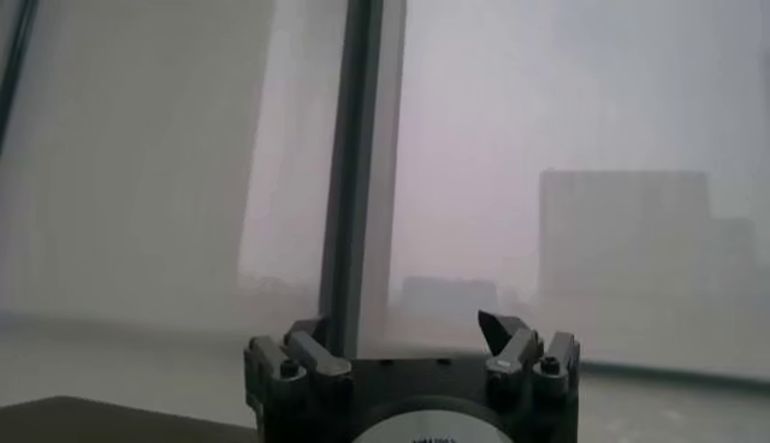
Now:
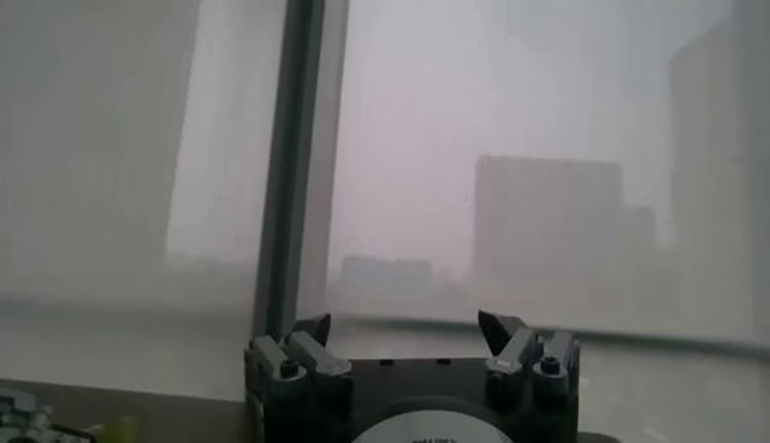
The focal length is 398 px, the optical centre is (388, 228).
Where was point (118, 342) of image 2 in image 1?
[193, 360]
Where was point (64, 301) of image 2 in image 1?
[147, 320]
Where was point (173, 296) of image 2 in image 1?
[242, 316]
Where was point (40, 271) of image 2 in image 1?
[128, 292]
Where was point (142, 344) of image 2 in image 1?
[214, 362]
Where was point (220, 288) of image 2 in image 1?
[285, 309]
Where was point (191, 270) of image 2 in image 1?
[258, 291]
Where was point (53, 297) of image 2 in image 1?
[138, 317]
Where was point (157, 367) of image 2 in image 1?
[227, 385]
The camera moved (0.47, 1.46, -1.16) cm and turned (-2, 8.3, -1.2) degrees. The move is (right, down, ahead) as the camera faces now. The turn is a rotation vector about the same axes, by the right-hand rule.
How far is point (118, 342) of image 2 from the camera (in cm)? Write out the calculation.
In image 1: (193, 360)
Lens distortion: small
Corrected for the turn = (193, 360) rotated by (2, -8.3, 1.2) degrees = (115, 351)
Parallax in y = 351 - 342 = 9 px, too small to triangulate
Depth by eye ≈ 90.7 cm
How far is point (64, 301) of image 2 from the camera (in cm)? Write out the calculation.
In image 1: (147, 320)
Lens distortion: small
Corrected for the turn = (147, 320) rotated by (2, -8.3, 1.2) degrees = (60, 308)
Parallax in y = 308 - 301 = 7 px, too small to triangulate
Depth by eye ≈ 92.0 cm
